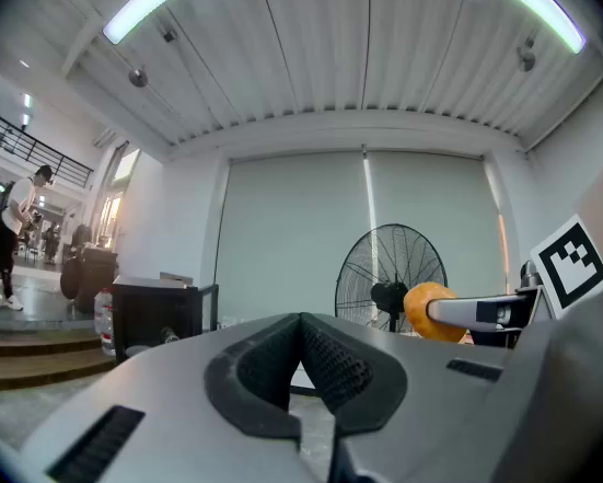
Camera-to-dark box at (152,311) range? Roughly is fine. Spell it out.
seventy-seven centimetres
How far is it from the dark box at (152,311) over to pixel (187,324)? Roughly is fine. Spell it out.
thirty centimetres
How far does the camera sit from pixel (241,295)? Roughly is fine. Spell it out.
one hundred eighty-four centimetres
Say which is nearer to the lens: pixel (363,229) or pixel (247,215).
pixel (363,229)
